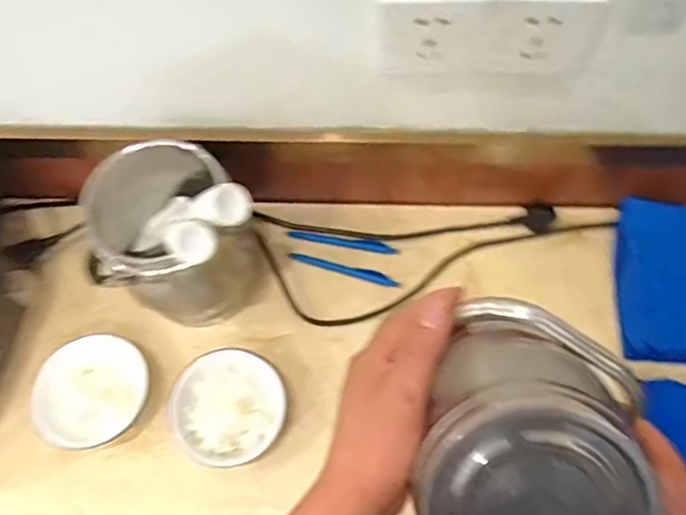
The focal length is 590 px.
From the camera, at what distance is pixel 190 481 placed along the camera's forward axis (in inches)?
23.83

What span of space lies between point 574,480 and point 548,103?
37.7 centimetres

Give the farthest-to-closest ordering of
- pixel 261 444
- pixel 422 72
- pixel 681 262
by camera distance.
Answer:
pixel 681 262
pixel 261 444
pixel 422 72

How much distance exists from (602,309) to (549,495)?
1.244 feet

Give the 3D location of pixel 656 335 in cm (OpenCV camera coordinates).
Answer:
(34.1, 8.5, 64.3)

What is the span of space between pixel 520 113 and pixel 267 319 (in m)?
0.35

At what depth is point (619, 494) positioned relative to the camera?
32.0cm

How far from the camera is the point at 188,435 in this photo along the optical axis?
596 mm

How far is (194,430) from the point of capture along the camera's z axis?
0.60 meters

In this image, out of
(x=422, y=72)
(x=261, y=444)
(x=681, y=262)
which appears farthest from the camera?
(x=681, y=262)

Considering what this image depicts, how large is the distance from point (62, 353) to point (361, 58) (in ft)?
1.39

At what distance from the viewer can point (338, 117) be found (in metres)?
0.58

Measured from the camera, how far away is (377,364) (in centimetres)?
38.9

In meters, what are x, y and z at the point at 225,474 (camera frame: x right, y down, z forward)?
(-0.121, 0.223, 0.608)

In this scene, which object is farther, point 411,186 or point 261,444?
point 411,186

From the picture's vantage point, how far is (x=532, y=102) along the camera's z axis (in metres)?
0.57

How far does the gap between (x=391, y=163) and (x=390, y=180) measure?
0.070ft

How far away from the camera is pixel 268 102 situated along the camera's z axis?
585mm

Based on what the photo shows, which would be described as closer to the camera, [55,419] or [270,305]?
[55,419]

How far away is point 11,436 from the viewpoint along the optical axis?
2.091 ft

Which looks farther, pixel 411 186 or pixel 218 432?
pixel 411 186

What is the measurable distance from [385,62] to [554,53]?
0.14 m

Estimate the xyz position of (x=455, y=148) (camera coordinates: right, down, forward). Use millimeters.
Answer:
(124, -120, 654)
